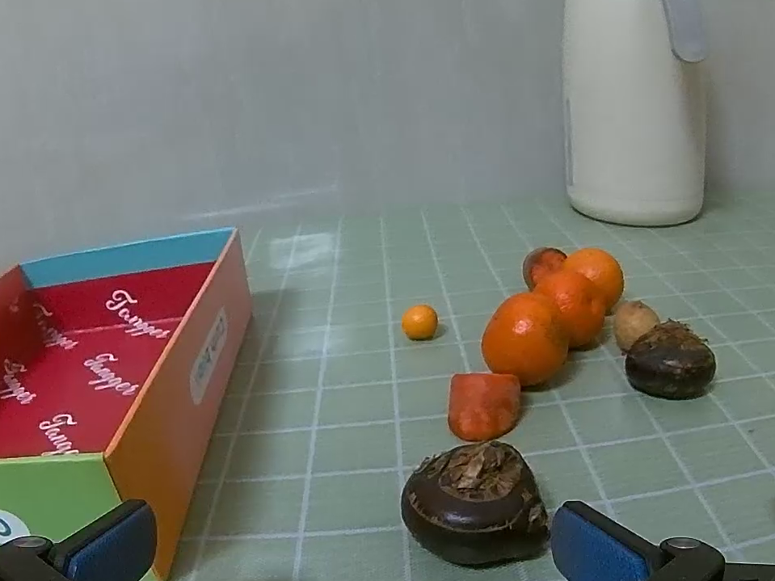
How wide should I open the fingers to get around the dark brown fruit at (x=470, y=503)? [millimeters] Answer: It's about 45 millimeters across.
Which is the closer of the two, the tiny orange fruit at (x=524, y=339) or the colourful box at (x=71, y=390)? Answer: The nearer one is the tiny orange fruit.
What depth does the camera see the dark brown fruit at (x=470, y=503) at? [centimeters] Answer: Looks like 18.0 centimeters.
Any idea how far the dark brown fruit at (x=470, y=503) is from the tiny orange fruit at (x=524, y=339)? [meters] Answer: That's roughly 0.101 meters.
